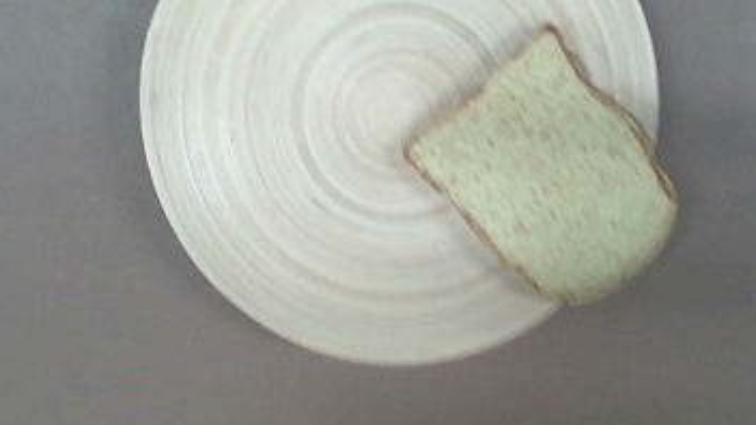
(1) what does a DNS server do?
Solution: Translates domain names to IP addresses
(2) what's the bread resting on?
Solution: The bread is resting on the plate, hanging over its edge.
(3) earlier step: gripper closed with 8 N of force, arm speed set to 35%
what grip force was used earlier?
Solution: 8 N
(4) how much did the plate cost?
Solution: Can't tell from the photo.
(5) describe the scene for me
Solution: A slice of bread with a brown crust sits toward the right side of a round, whitish plate with concentric rings. The plate is on a plain grey surface and is partly cut off at the top of the frame. Nothing else is in view.
